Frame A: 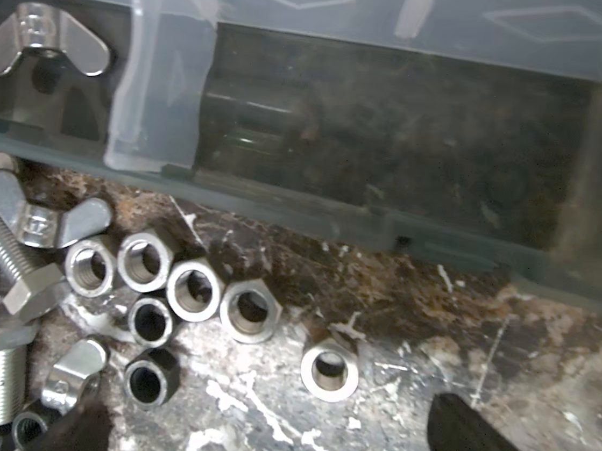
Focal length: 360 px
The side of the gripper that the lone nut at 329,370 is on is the right.
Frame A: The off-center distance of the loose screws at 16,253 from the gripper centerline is 11 cm left.
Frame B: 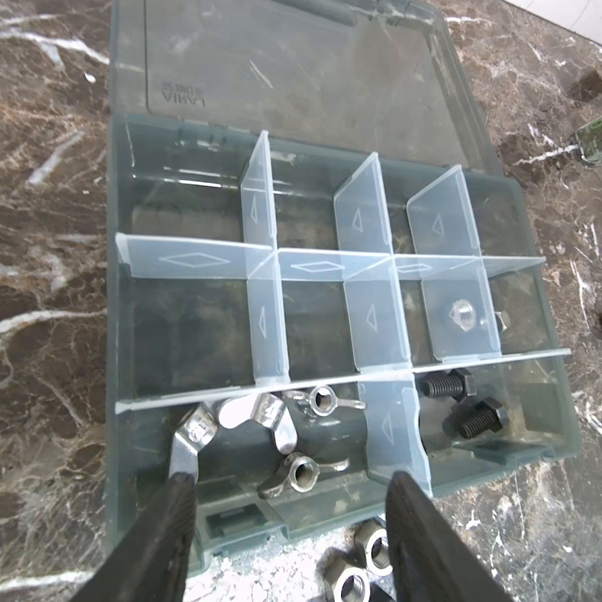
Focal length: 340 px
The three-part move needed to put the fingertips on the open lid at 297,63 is 1 cm right, 13 cm up and 27 cm forward.
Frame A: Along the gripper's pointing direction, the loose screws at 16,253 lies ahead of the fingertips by 7 cm.
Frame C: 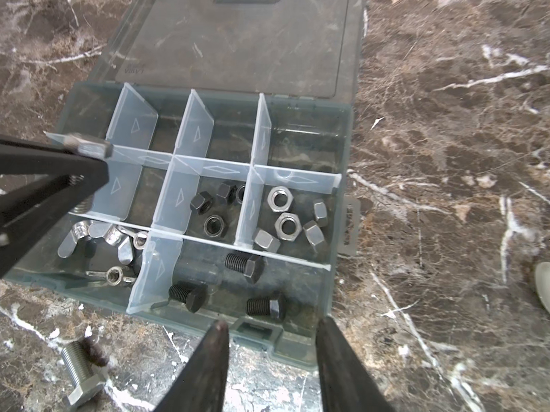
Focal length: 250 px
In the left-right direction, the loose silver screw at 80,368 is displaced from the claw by 18 cm left.
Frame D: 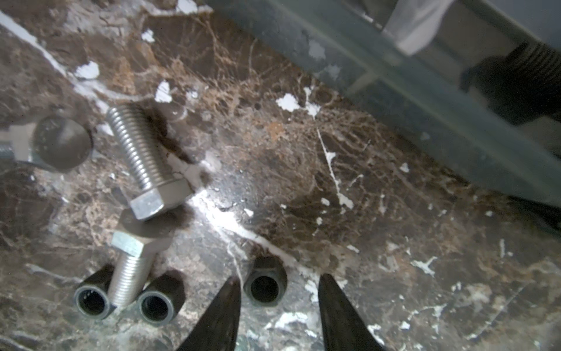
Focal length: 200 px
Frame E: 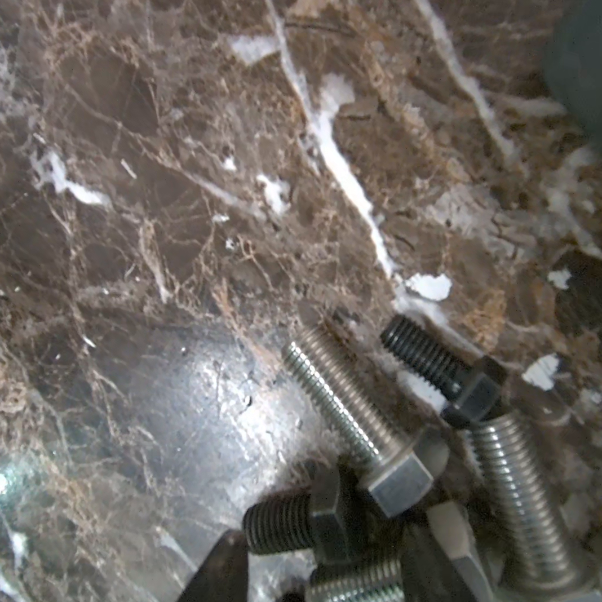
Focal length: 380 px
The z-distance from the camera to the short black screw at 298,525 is 11 cm.
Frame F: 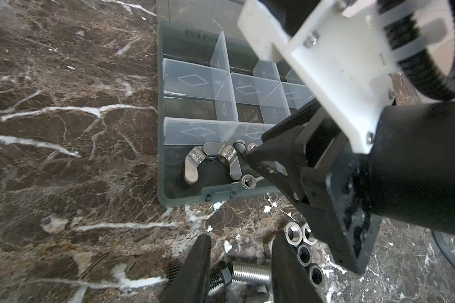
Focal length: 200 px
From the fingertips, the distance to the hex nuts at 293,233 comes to 17 cm.
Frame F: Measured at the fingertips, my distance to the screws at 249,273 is 13 cm.
